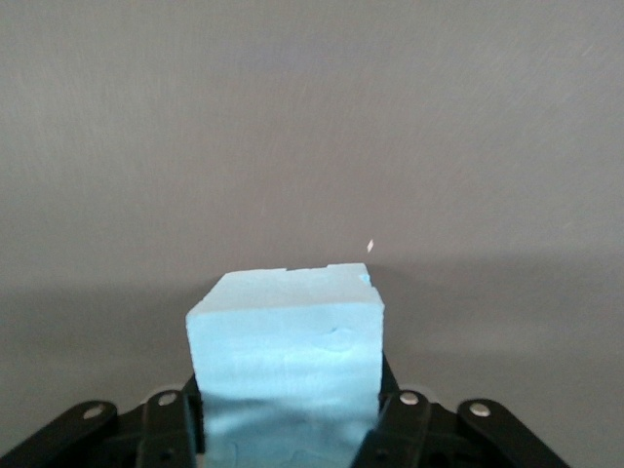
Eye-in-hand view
<question>blue block visible?</question>
<answer>Yes</answer>
<question>Out of the point at (340, 369) and the point at (394, 359), which is closer in?</question>
<answer>That would be the point at (340, 369).</answer>
<question>What distance separates the point at (91, 425) from the camera in cm?</question>
<answer>Roughly 10.3 cm from the viewpoint.</answer>
